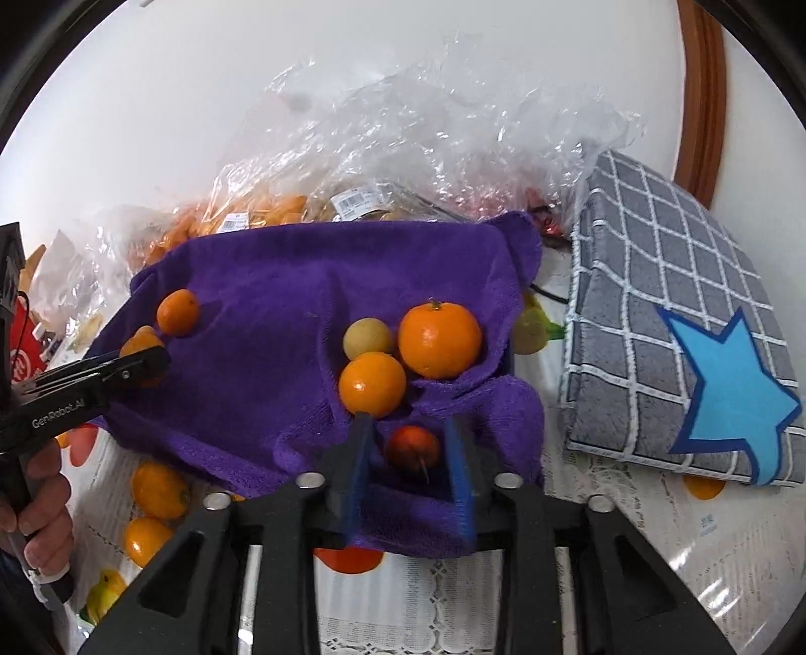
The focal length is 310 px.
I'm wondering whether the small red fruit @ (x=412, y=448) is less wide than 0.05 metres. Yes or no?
yes

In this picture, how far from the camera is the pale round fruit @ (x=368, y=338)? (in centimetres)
about 16 centimetres

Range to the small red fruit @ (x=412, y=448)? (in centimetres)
about 12 centimetres

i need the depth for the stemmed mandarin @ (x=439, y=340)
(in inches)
about 6 inches

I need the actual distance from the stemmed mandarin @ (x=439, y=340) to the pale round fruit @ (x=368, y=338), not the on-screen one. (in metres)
about 0.04 metres

